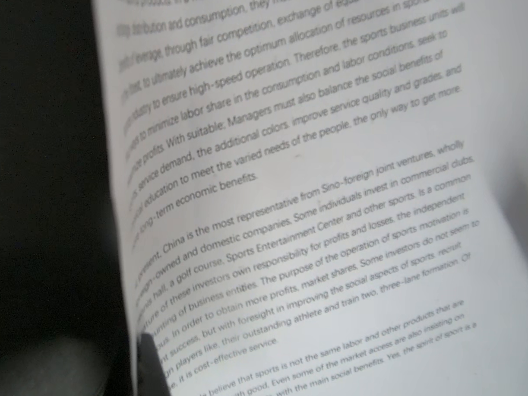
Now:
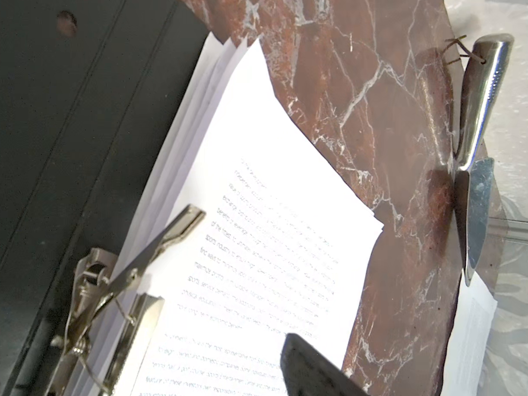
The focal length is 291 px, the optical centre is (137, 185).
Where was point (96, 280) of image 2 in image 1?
moved
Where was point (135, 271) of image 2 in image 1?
moved
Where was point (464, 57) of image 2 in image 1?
out of view
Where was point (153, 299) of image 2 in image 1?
moved
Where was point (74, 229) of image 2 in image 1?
moved
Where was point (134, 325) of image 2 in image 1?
moved
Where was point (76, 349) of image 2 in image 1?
moved
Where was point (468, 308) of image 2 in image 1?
out of view
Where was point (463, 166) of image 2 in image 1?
out of view
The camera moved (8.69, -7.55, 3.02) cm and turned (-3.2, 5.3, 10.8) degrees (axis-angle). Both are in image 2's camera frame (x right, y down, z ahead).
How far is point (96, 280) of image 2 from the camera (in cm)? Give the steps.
Same point in image 1: it moved, so can't triangulate
Estimated depth: about 11.1 cm
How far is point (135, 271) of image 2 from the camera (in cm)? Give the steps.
Same point in image 1: it moved, so can't triangulate
Estimated depth: about 10.4 cm
